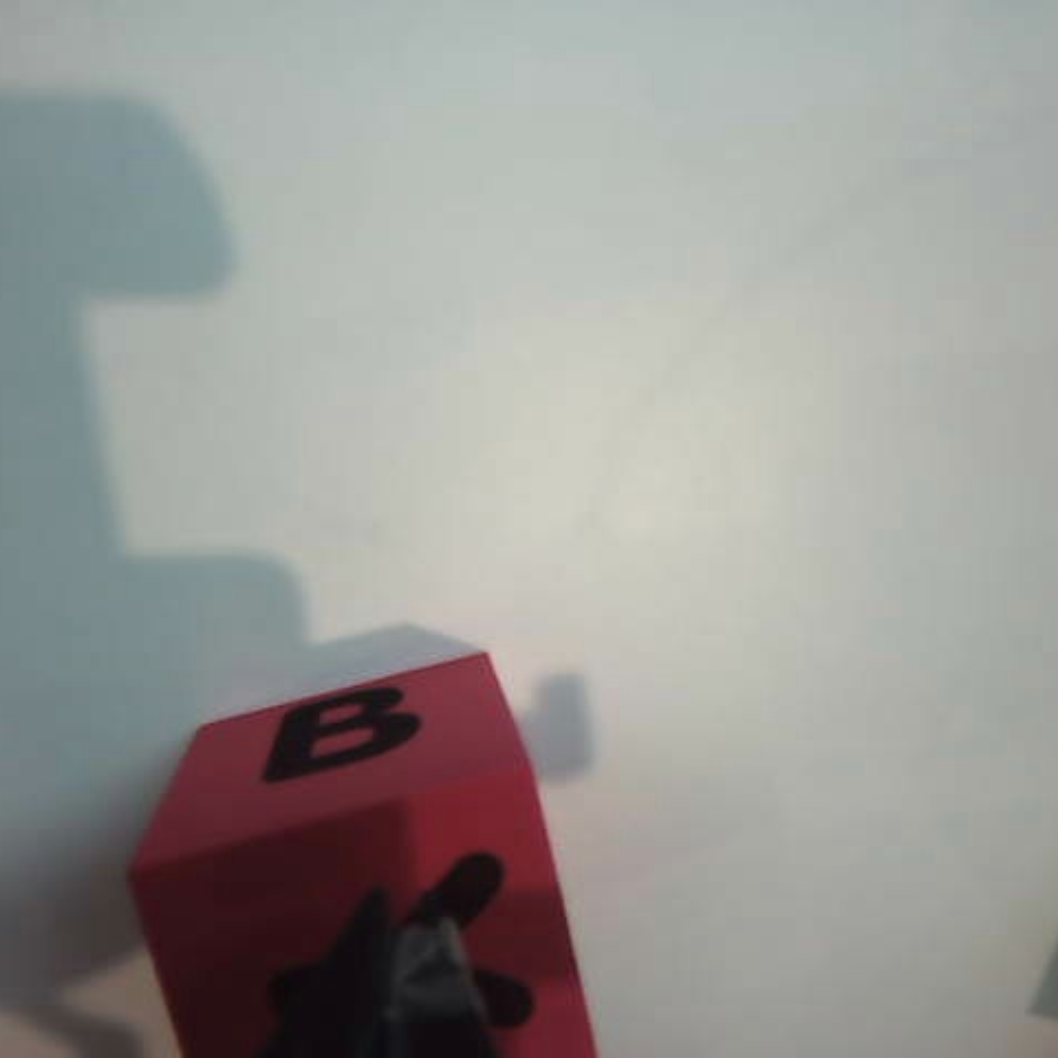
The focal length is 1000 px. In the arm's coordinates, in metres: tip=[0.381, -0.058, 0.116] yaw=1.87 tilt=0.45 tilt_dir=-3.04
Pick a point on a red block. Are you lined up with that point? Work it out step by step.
Red block: pixel (309, 803)
Spot straight below the gripper: (400, 822)
Error right in the image ≈ -0.012 m
Error up in the image ≈ 0.001 m
Image right, in the arm's axes = (cos(yaw), sin(yaw)) = (cos(1.87), sin(1.87)) = (-0.295, 0.956)
Image up, in the arm's axes = (-sin(yaw), cos(yaw)) = (-0.956, -0.295)
Move = error right × image right + error up × image up = -0.012 × (-0.295, 0.956) + 0.001 × (-0.956, -0.295) = (0.003, -0.012) m
Goal = tip + move = (0.381, -0.058) + (0.003, -0.012) = (0.384, -0.070) m
Distance to move = √(0.003² + (-0.012)²) = 0.012 m
Lined up (within 0.02 m)? 0.012 < 0.02, so yes
